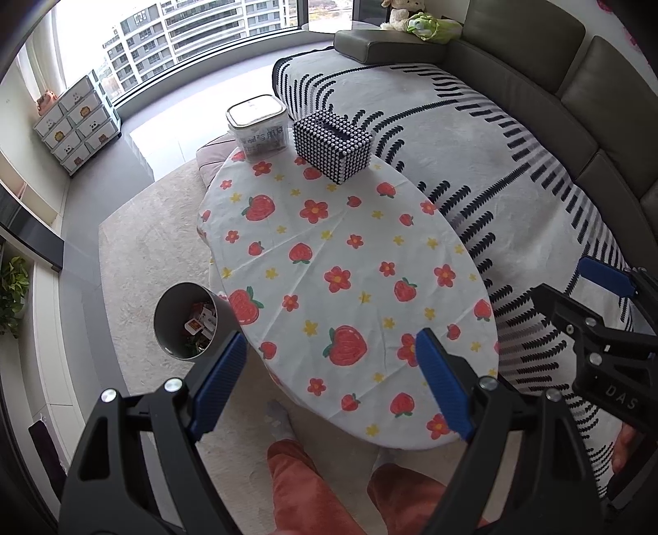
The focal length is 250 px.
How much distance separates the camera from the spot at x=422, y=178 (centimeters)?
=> 65.3 cm
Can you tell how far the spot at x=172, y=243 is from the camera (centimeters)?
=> 99.6 cm
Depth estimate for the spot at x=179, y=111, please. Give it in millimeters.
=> 1498 mm
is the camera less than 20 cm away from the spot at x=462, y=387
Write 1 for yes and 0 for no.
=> 1
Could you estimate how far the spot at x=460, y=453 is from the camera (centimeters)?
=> 68.5 cm
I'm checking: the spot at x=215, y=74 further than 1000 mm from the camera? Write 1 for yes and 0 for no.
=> 1
